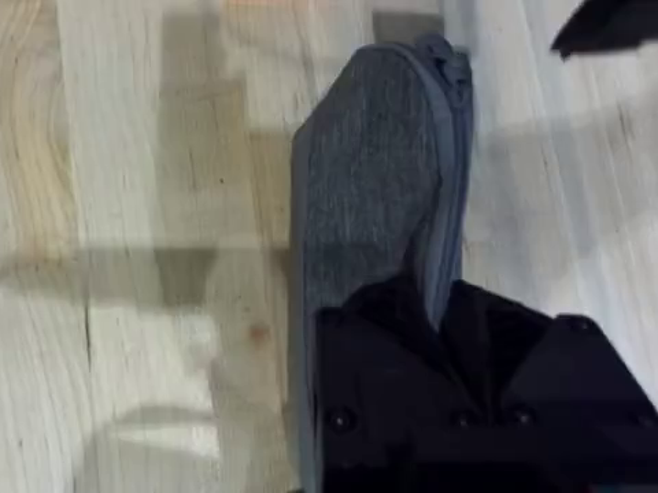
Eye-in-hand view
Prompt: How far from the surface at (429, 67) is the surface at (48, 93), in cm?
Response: It comes to 19.4 cm.

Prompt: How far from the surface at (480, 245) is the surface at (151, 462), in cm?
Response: It comes to 21.3 cm.

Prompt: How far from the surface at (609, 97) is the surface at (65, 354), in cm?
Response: It comes to 35.8 cm.

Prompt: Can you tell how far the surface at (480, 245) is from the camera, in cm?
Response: It's 29.8 cm away.

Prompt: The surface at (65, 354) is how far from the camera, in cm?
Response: Depth: 23.8 cm.

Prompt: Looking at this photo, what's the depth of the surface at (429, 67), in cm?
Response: That's 20.3 cm.

